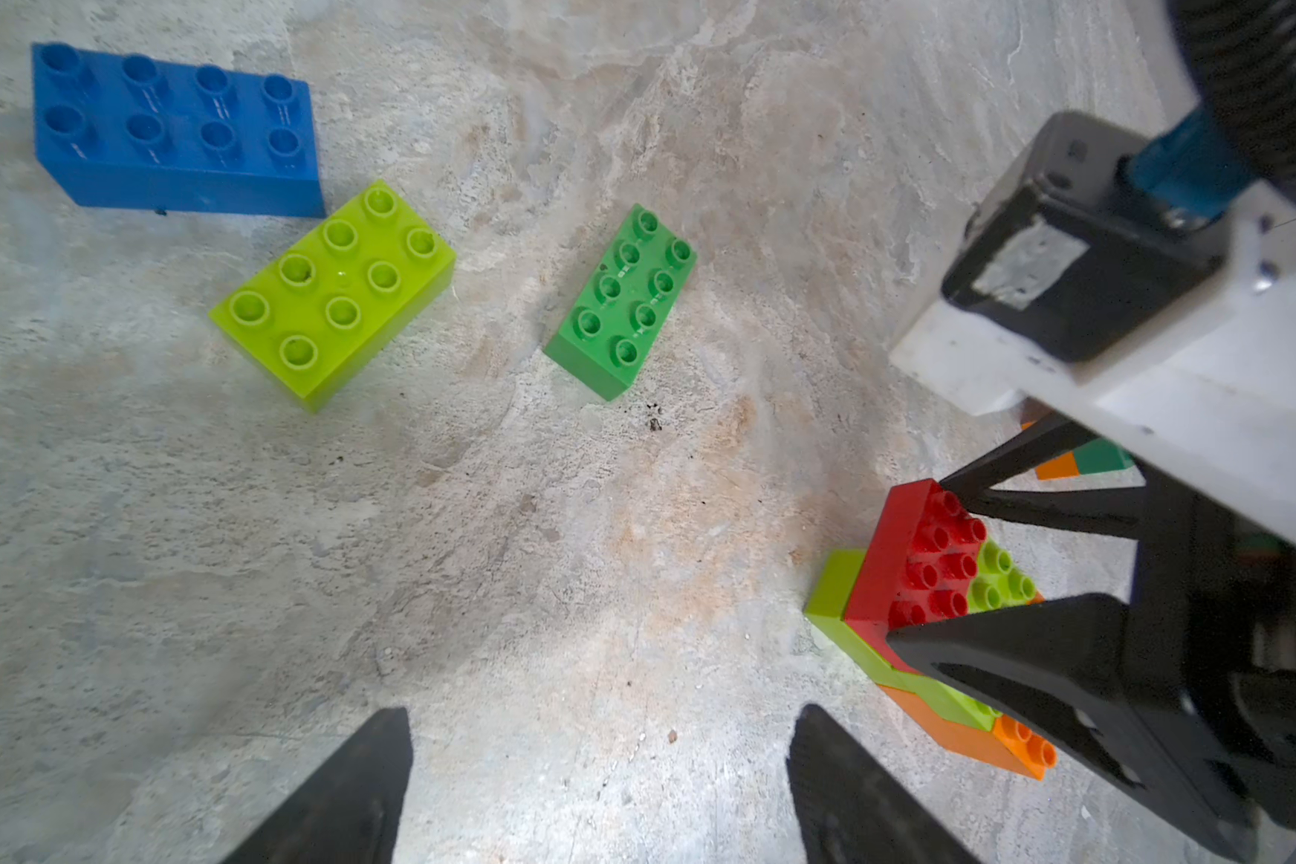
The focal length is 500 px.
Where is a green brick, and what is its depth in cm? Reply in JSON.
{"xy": [622, 302], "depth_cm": 17.7}
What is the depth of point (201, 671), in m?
0.130
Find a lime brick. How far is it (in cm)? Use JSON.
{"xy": [333, 294], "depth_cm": 14.1}
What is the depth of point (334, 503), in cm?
14.8
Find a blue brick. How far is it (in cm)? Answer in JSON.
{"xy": [175, 132], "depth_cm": 13.3}
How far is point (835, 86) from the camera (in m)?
0.275
